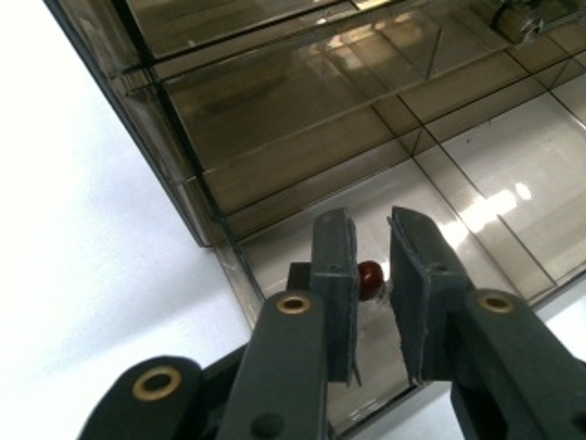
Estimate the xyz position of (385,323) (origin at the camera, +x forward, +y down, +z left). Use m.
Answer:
(0.118, 0.031, -0.028)

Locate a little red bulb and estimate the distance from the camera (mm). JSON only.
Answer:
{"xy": [370, 274], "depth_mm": 94}

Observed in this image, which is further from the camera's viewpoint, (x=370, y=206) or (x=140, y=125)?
(x=370, y=206)

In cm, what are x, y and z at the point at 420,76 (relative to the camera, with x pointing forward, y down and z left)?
(11.4, -4.2, -3.8)

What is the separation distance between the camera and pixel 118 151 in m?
0.16

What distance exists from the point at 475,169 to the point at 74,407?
0.15 metres

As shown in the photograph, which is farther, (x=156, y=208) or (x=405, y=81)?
(x=156, y=208)

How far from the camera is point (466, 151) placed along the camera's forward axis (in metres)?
0.15

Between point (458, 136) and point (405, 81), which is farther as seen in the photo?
point (458, 136)

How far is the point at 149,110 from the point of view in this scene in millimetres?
82

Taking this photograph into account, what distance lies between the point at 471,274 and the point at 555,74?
0.10 m

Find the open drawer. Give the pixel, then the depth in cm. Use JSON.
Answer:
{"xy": [526, 175], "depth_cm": 14.4}

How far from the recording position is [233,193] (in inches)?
4.66

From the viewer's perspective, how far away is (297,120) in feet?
0.34

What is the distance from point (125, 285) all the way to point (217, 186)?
50 millimetres

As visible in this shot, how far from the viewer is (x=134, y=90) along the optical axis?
77 millimetres

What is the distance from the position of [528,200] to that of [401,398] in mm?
85

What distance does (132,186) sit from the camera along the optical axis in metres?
0.15

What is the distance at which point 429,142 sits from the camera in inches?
5.80
